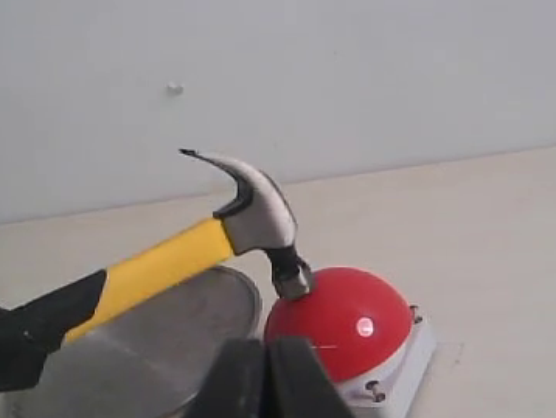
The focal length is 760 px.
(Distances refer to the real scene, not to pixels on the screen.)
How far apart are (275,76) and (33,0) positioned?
0.278 m

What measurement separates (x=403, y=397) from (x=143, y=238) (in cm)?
43.1

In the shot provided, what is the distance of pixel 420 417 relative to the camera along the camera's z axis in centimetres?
43.9

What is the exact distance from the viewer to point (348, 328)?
439 mm

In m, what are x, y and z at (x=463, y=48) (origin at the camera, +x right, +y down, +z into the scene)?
(0.162, -0.140, 0.670)

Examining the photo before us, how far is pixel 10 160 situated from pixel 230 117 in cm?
32.2

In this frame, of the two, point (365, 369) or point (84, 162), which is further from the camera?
point (84, 162)

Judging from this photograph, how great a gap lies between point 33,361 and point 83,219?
549mm

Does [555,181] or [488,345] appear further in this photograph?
[555,181]

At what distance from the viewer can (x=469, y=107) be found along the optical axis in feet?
2.286

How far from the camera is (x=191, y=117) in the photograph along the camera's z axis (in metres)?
0.812

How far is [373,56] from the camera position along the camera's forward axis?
27.64 inches

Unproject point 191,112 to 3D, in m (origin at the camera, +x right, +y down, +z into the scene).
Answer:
(-0.092, -0.103, 0.809)

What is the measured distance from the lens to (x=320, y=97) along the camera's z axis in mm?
744

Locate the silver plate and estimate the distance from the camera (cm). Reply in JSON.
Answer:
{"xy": [143, 359], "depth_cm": 58.5}

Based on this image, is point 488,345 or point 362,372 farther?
point 488,345

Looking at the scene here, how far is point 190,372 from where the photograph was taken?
55.0 centimetres

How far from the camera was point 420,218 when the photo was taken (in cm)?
64.4
